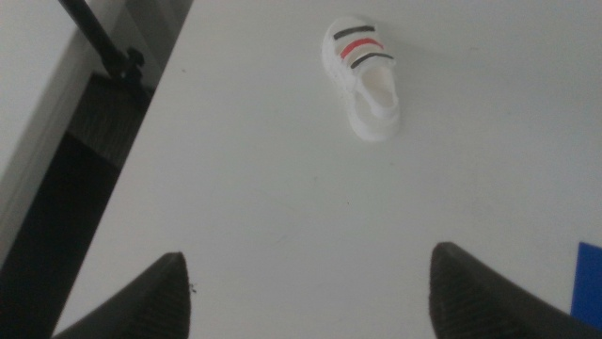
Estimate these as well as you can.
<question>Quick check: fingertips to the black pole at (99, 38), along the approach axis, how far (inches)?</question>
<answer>13.0 inches.</answer>
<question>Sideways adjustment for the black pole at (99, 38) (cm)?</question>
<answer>Left: 19.6 centimeters.</answer>
